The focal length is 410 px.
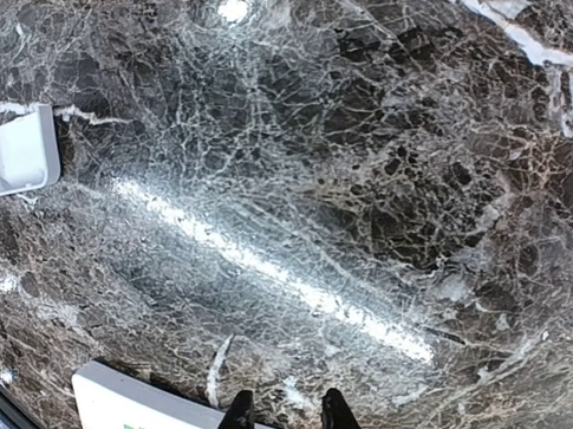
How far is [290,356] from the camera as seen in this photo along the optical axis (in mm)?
156

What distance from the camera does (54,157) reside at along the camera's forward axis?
16.1 centimetres

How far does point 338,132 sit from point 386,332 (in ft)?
0.24

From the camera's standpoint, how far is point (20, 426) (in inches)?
9.95

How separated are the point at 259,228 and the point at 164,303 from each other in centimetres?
5.8

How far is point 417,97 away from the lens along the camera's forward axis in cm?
11.9

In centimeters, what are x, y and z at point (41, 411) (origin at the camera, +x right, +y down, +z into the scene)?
(-17.6, 14.4, 23.2)

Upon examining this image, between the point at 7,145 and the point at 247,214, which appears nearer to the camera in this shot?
the point at 247,214

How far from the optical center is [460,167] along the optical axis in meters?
0.12

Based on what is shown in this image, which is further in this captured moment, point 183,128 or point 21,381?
point 21,381

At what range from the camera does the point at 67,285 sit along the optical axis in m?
0.18

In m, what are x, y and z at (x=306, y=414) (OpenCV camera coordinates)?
(0.009, 0.087, 0.162)

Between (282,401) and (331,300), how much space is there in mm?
56

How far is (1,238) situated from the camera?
19.4 cm

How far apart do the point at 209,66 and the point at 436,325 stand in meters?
0.12

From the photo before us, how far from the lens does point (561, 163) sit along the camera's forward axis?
0.11 metres

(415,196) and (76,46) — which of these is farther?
(76,46)

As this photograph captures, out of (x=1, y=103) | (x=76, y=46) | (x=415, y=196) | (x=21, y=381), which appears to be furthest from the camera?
(x=21, y=381)

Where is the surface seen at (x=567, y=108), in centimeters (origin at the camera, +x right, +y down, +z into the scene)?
(9.0, -3.3, 10.5)

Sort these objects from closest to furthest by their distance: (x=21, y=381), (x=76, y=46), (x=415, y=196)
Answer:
1. (x=415, y=196)
2. (x=76, y=46)
3. (x=21, y=381)

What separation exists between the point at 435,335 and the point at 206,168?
104 mm

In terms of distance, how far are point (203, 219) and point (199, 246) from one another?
0.01m

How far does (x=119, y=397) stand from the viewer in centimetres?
17.0
